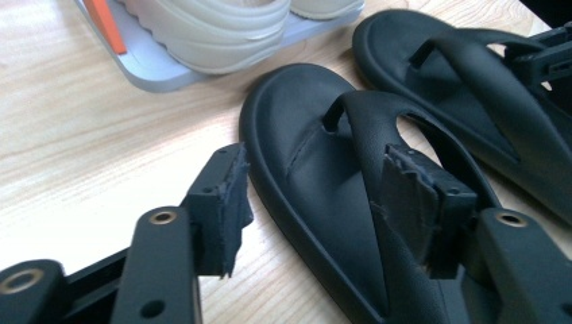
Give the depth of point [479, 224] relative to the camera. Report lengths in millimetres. 69
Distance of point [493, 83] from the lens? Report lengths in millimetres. 202
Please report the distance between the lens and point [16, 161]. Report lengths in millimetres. 159
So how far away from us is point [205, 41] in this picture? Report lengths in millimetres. 178
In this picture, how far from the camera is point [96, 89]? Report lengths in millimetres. 190
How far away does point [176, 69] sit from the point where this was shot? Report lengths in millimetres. 201
